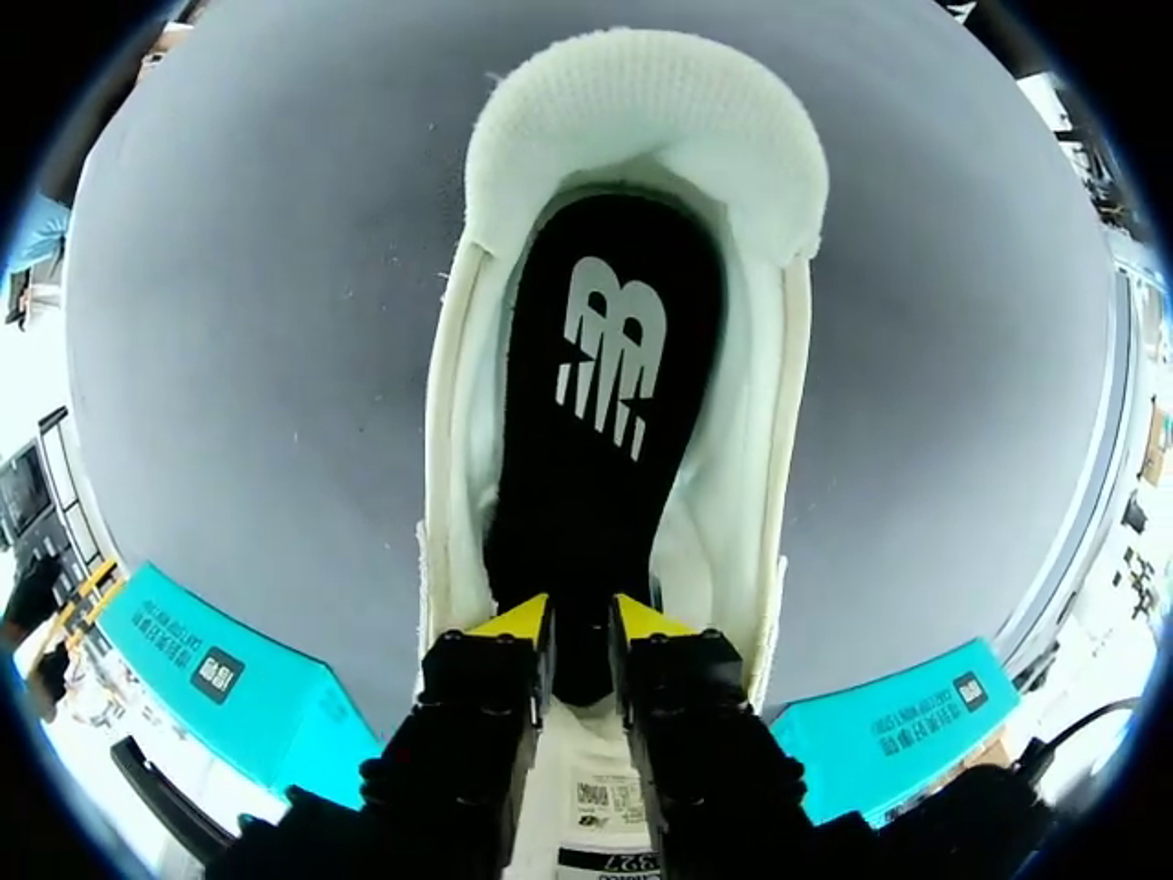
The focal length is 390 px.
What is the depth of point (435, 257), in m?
0.135
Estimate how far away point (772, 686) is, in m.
0.242
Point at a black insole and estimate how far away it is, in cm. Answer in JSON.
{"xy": [620, 288], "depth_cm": 10.4}
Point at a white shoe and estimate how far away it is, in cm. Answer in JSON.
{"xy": [616, 374], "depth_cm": 11.3}
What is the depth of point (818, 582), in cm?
19.7
